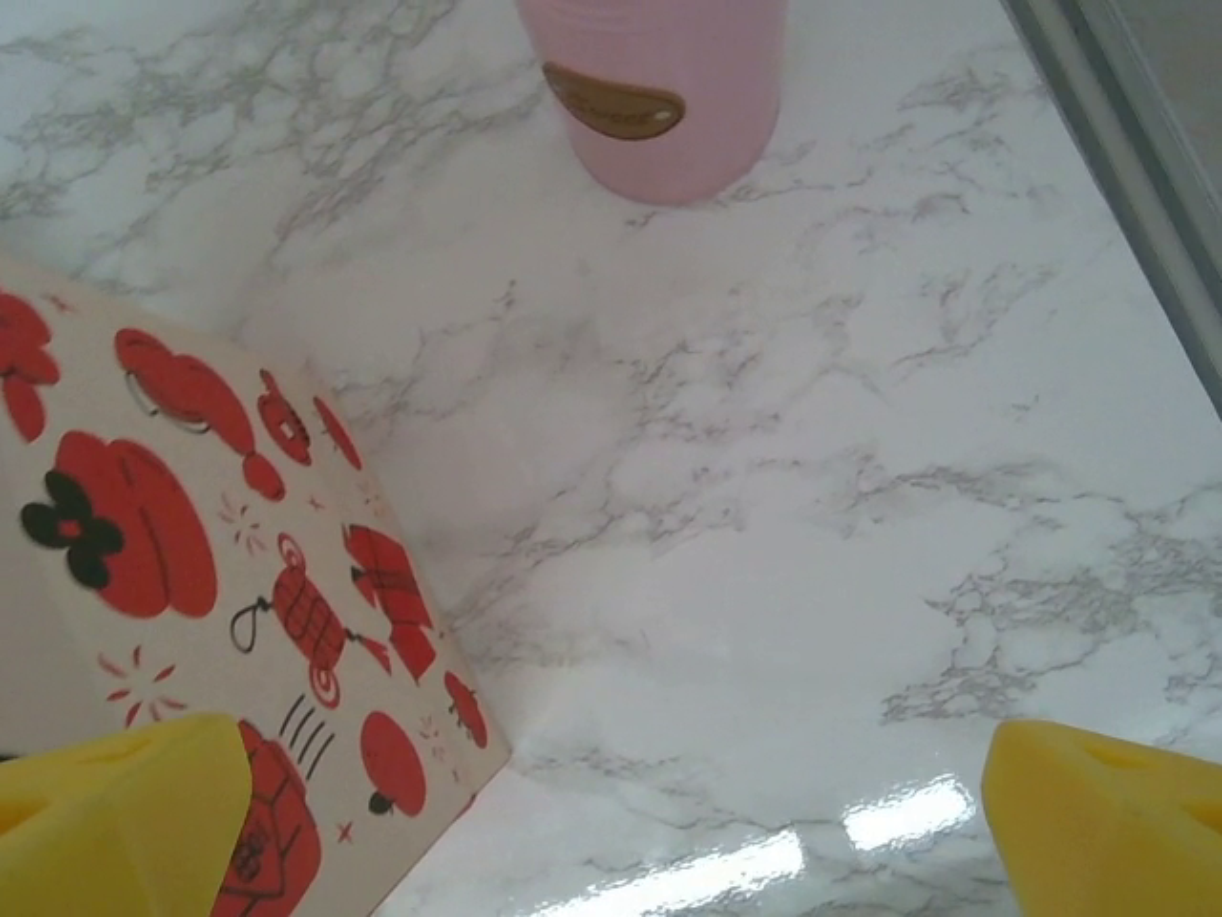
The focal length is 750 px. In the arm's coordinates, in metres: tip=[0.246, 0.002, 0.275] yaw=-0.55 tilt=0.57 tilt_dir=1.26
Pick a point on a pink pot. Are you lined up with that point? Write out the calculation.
Pink pot: at (657, 77)
Spot straight below the gripper: (704, 612)
Gap right in the picture ≈ -0.009 m
Gap up in the picture ≈ 0.194 m
Picture right, in the arm's axes = (cos(yaw), sin(yaw)) = (cos(-0.55), sin(-0.55)) = (0.853, -0.523)
Picture up, in the arm's axes = (-sin(yaw), cos(yaw)) = (0.523, 0.853)
Move = gap right · picture right + gap up · picture up = -0.009 · (0.853, -0.523) + 0.194 · (0.523, 0.853) = (0.094, 0.170) m
Goal = tip + move = (0.246, 0.002) + (0.094, 0.170) = (0.340, 0.172) m
Length of the move = √(0.094² + 0.170²) = 0.194 m
Lined up (within 0.02 m)? 0.194 ≥ 0.02, so no
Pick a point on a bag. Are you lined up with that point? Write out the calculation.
Bag: at (210, 516)
Spot straight below the gripper: (704, 612)
Gap right in the picture ≈ -0.144 m
Gap up in the picture ≈ 0.037 m
Picture right, in the arm's axes = (cos(yaw), sin(yaw)) = (cos(-0.55), sin(-0.55)) = (0.853, -0.523)
Picture up, in the arm's axes = (-sin(yaw), cos(yaw)) = (0.523, 0.853)
Move = gap right · picture right + gap up · picture up = -0.144 · (0.853, -0.523) + 0.037 · (0.523, 0.853) = (-0.103, 0.107) m
Goal = tip + move = (0.246, 0.002) + (-0.103, 0.107) = (0.143, 0.109) m
Length of the move = √((-0.103)² + 0.107²) = 0.149 m
Lined up (within 0.02 m)? 0.149 ≥ 0.02, so no
